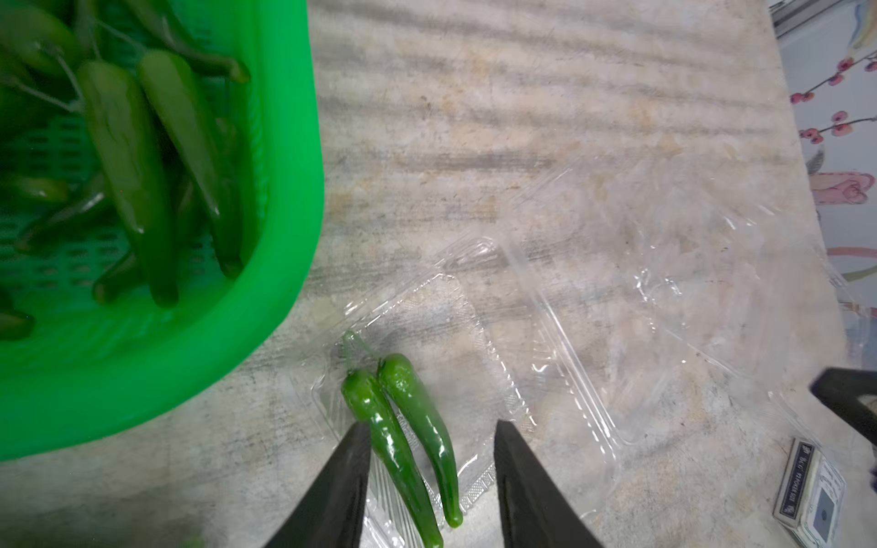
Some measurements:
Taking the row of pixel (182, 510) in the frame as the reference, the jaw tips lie above it.
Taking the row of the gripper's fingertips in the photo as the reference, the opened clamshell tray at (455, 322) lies above it.
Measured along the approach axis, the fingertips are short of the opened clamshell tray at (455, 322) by 117 millimetres.
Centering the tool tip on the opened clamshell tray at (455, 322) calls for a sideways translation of 15 millimetres right.
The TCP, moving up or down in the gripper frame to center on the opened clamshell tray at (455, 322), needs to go 44 millimetres down.
